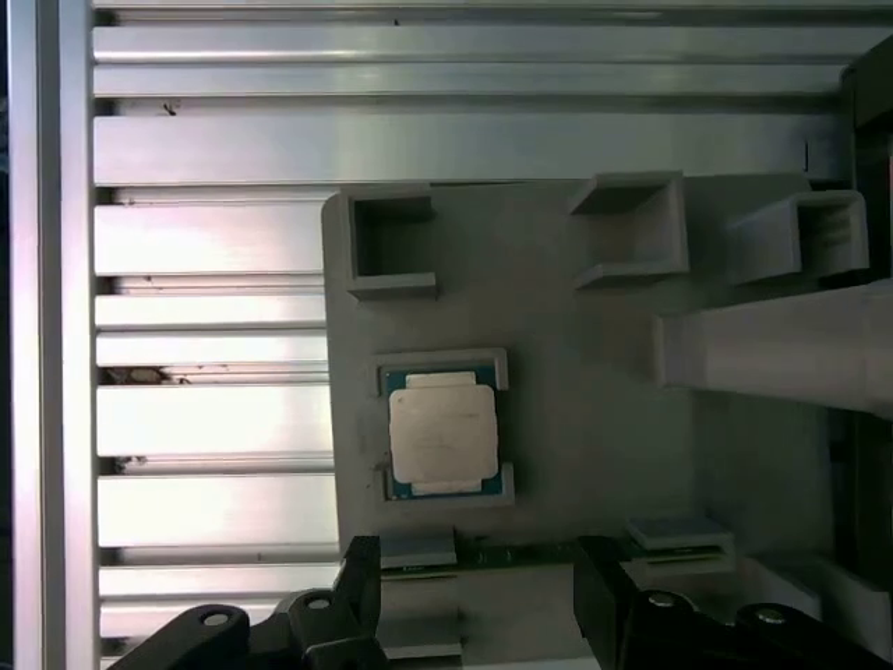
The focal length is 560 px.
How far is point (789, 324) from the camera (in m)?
0.148
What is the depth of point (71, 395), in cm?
24.0
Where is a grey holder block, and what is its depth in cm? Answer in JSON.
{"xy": [634, 212], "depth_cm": 23.3}
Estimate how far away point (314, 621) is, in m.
0.108
